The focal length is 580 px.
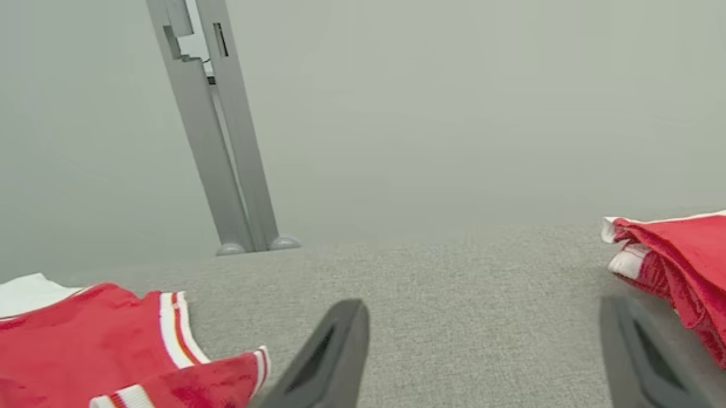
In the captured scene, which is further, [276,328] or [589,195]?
[589,195]

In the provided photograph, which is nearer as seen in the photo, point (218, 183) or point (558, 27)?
point (558, 27)

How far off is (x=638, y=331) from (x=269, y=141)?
26.80 inches

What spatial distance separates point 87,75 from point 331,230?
324 millimetres

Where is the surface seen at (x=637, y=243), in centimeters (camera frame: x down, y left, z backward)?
(2.2, -15.8, -31.5)

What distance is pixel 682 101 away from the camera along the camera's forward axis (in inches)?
27.55

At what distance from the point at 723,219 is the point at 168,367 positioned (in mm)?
336

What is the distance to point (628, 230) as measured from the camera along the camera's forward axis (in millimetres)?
318

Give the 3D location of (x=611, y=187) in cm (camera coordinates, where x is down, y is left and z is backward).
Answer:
(-2.5, -33.4, -74.8)

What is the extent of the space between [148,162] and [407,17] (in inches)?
14.01

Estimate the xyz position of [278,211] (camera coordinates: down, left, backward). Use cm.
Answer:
(1.2, 10.7, -78.1)

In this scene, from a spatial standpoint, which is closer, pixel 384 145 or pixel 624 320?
pixel 624 320

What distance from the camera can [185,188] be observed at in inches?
30.34

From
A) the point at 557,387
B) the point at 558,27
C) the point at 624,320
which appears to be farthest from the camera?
the point at 558,27

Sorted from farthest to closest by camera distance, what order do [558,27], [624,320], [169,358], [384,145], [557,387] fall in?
1. [384,145]
2. [558,27]
3. [169,358]
4. [557,387]
5. [624,320]

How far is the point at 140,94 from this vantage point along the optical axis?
0.73m

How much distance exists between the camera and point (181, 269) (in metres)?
0.46

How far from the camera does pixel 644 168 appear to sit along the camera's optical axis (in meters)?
0.73

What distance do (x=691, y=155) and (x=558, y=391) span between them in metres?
0.59

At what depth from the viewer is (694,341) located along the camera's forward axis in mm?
288

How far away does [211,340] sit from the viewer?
0.35 m

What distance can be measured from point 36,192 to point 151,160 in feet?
0.49

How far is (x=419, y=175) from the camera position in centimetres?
75.2
